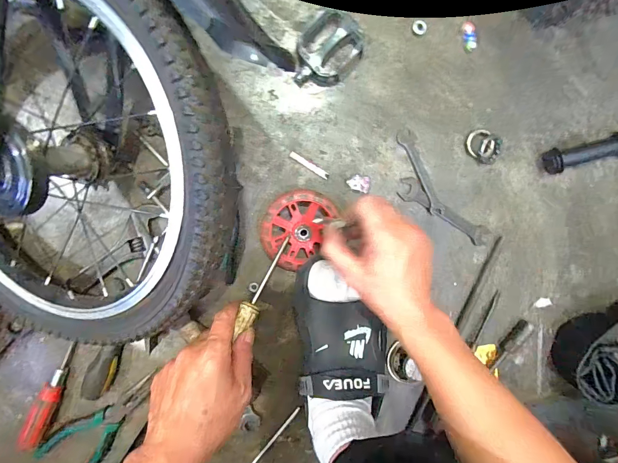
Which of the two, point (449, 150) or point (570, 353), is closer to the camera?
point (449, 150)

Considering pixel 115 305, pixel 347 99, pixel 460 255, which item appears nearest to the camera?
pixel 115 305

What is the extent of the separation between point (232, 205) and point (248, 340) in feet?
0.525

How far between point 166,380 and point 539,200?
0.504 meters

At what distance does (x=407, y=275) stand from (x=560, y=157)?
28.4 cm

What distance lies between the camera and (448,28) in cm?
41.8

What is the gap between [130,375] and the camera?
0.452 m

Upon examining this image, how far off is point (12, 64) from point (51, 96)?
0.048 meters

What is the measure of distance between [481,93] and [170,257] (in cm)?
41.9

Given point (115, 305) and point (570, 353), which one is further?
point (570, 353)

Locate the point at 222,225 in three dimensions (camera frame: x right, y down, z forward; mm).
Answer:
(-69, -5, 270)

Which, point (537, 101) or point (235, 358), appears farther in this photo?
point (537, 101)

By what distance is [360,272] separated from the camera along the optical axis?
330 millimetres

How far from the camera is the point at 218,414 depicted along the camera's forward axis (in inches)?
11.81

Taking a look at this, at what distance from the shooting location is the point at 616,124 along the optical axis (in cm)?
45.3

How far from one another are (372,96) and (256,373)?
0.396 meters

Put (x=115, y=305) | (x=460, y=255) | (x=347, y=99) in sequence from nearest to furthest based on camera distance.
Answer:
(x=115, y=305) < (x=347, y=99) < (x=460, y=255)

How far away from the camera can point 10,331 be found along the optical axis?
432 mm

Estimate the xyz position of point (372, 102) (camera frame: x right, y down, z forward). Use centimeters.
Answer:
(8.0, -16.2, 42.8)

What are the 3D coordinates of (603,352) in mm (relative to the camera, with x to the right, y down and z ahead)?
(385, 159, 445)

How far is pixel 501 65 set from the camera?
16.96 inches

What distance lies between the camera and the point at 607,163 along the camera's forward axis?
46.3 cm

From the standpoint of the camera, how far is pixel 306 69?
40.5 centimetres
